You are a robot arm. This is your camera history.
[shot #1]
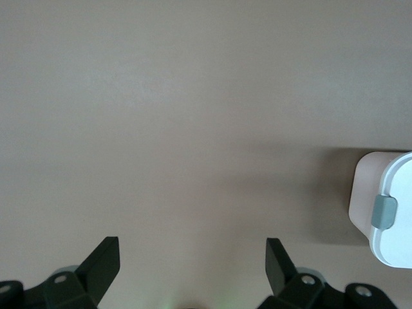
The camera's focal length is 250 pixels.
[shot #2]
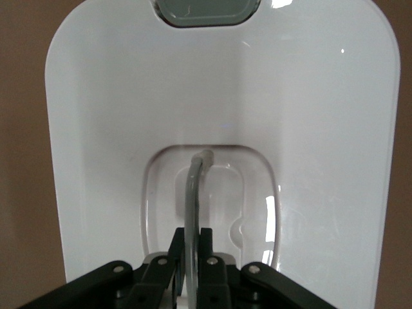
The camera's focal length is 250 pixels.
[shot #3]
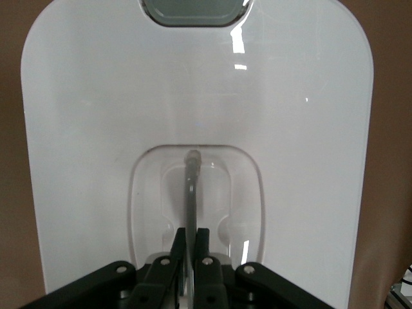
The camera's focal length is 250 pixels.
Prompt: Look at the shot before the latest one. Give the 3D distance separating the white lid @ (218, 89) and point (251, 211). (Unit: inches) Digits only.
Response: 3.4

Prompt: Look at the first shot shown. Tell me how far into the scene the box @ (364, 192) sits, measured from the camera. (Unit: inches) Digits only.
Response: 21.3

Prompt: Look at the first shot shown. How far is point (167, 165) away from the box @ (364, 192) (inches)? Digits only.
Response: 17.8

